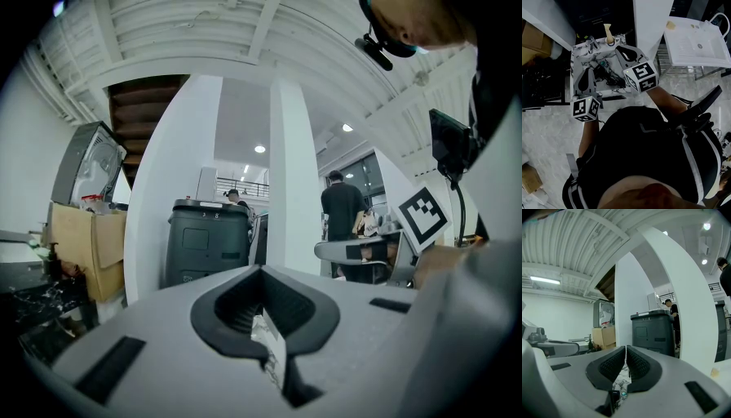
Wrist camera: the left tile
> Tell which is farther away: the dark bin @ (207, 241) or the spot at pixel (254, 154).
The spot at pixel (254, 154).
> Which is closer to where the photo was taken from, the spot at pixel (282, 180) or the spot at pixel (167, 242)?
The spot at pixel (282, 180).
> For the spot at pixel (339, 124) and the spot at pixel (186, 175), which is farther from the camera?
The spot at pixel (339, 124).
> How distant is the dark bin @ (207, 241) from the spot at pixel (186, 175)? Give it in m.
About 0.97 metres.
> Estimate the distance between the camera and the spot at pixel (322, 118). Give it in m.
About 3.73 metres.
